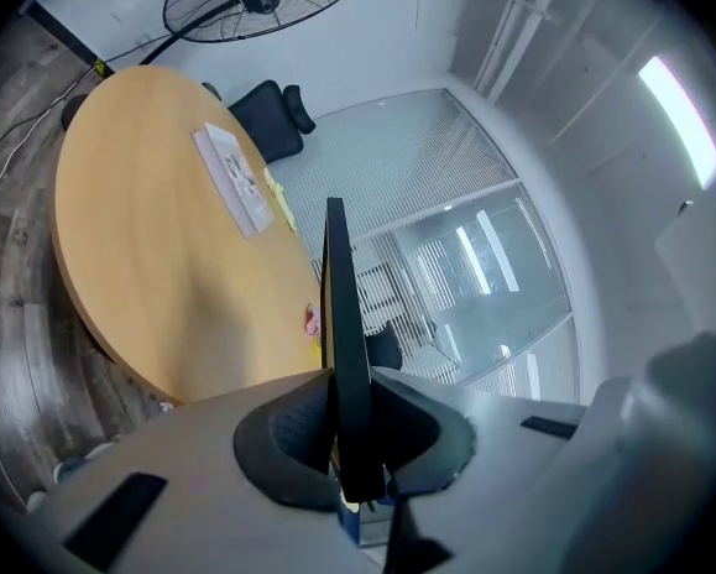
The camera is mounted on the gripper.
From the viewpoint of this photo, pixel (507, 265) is 42 inches away.
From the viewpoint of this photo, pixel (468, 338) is 42 inches away.
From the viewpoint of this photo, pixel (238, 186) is 13 inches away.
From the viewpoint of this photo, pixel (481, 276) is 42 inches away.
